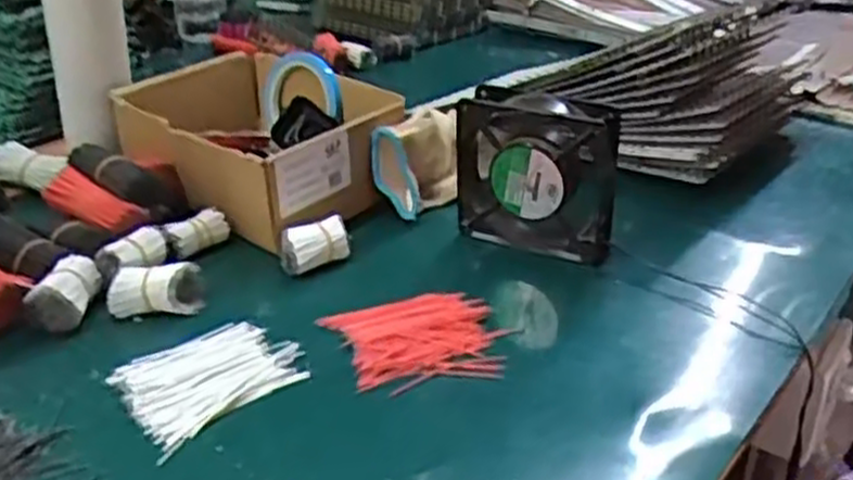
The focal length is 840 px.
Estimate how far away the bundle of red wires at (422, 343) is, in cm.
55.1
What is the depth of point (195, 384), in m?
0.51
